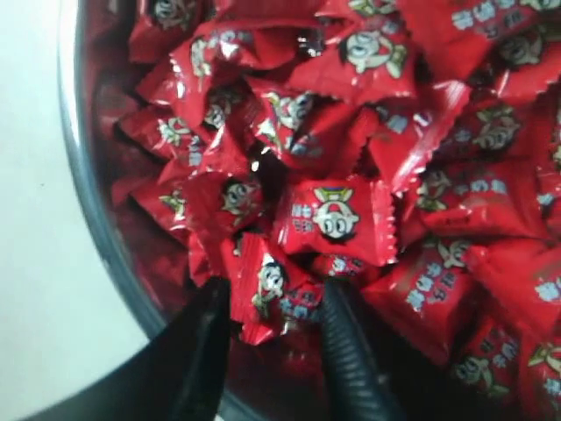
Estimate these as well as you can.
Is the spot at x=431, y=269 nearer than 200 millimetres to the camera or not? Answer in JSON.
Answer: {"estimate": true}
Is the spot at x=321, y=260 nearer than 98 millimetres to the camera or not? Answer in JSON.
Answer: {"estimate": false}
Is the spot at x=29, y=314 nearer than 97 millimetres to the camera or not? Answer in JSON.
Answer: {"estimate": false}
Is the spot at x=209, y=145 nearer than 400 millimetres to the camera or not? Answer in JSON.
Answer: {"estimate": true}
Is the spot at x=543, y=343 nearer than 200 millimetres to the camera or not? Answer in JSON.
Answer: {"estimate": true}
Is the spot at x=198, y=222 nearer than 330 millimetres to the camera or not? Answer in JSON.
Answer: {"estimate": true}
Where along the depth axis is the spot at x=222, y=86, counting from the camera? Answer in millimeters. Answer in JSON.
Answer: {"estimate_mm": 133}
